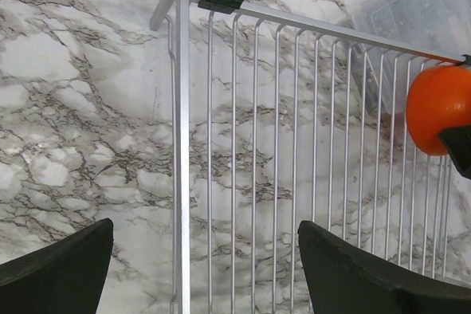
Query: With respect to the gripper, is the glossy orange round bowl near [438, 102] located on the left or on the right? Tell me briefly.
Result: Right, that's it.
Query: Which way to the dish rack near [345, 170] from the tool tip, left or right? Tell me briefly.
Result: Right, as far as I can tell.
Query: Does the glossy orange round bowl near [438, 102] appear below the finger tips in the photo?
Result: No.
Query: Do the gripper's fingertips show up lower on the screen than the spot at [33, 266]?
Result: No.
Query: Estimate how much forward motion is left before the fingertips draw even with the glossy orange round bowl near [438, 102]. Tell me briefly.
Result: Around 22.3 cm to go.
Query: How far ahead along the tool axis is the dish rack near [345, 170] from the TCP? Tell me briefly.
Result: It's 19.2 cm.
